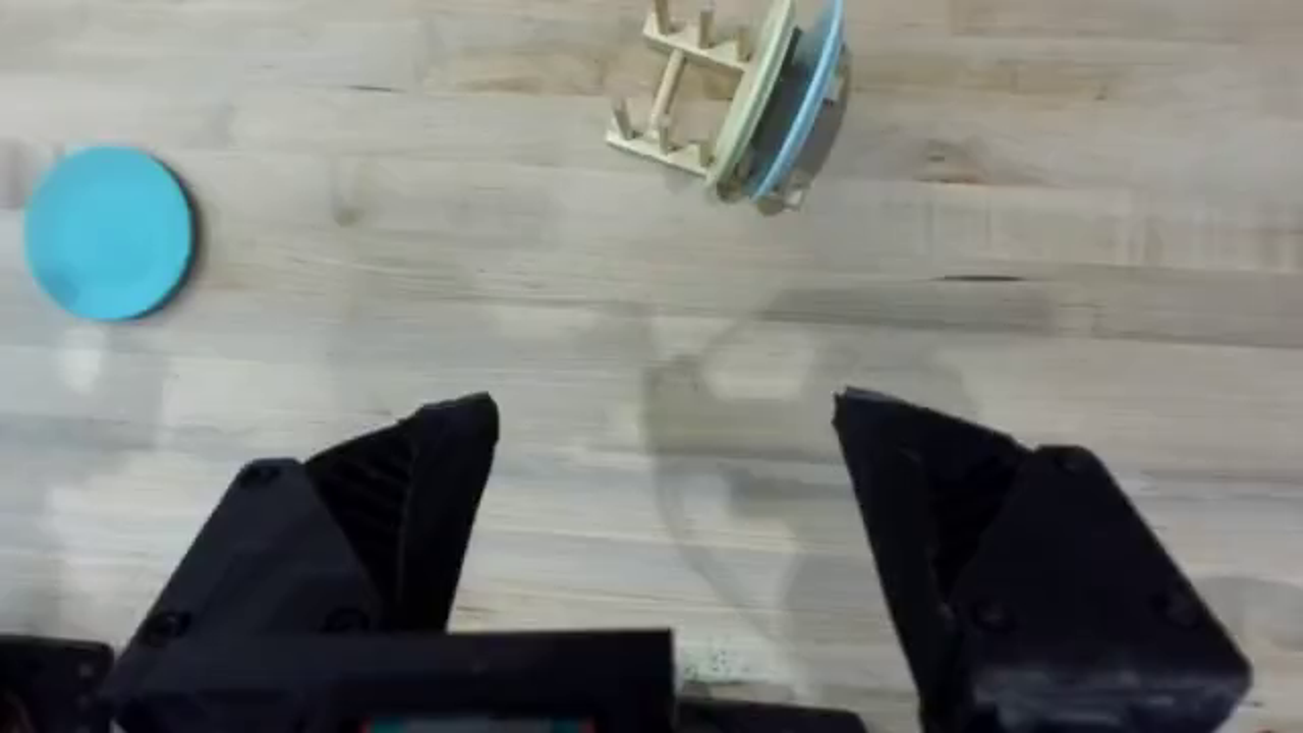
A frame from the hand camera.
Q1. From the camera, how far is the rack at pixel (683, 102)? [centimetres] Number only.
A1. 46.9

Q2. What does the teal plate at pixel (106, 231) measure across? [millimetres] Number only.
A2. 119

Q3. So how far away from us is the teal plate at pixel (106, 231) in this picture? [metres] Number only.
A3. 0.492

